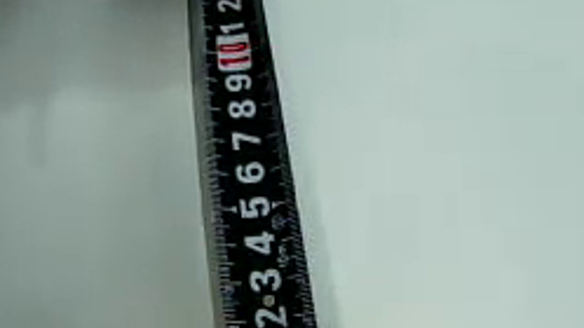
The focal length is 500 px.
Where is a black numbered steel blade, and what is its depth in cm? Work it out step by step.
Position in the image: (259, 258)
Edge pixels: (205, 185), (291, 174)
Span in the image = √((291 - 205)² + (185 - 174)²) = 87 px
True span ≈ 2.2 cm
Distance = focal length · true span / span in the image = 500 · 2.2 / 87 = 12.6 cm
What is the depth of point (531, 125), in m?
0.147
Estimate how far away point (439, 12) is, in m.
0.165
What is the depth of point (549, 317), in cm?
12.3
